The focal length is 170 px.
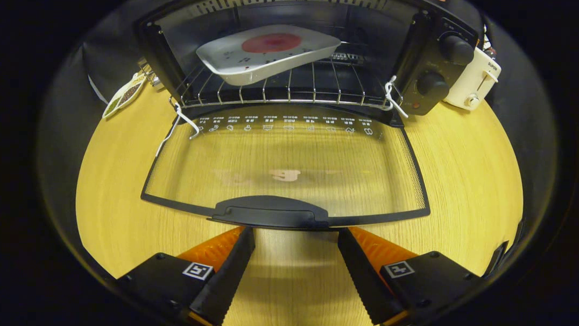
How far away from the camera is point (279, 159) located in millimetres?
175

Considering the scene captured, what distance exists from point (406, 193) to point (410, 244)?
63 millimetres

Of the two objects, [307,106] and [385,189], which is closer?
[385,189]

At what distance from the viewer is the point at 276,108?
0.21 m

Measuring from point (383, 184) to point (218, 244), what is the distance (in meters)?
0.16

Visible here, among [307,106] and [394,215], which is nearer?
[394,215]

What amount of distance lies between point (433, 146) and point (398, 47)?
0.15 meters

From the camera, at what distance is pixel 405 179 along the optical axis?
15.3cm

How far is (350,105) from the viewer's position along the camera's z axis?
7.48 inches

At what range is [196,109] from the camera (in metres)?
0.20

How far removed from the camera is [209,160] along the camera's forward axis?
17.8 cm

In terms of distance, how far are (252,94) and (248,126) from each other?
4.4 cm

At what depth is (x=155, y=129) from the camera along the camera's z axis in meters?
0.21

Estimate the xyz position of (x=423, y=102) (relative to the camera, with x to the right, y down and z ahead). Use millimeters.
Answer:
(166, -84, 153)

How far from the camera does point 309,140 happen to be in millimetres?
184

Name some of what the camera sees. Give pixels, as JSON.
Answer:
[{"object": "wire rack", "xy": [294, 90]}, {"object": "small packet", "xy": [123, 96]}, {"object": "white pop-up toaster", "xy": [474, 82]}, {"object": "black toaster oven", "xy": [434, 74]}]

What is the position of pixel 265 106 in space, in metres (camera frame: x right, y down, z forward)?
(-0.032, -0.084, 0.214)

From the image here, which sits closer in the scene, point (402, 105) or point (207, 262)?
point (207, 262)
